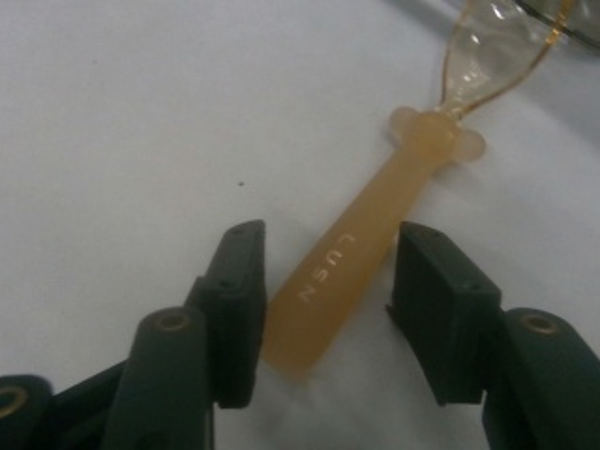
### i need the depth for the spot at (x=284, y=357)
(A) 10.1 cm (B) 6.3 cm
A

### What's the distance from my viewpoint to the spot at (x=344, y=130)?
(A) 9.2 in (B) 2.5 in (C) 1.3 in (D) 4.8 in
D

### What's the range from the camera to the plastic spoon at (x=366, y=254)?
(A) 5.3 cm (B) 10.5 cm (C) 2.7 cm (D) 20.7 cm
B

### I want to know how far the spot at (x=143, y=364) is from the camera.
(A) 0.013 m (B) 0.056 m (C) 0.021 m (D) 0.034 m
B

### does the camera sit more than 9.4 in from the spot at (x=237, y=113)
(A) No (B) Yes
A

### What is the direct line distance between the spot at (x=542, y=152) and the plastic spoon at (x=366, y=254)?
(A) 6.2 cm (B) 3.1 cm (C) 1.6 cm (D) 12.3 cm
A

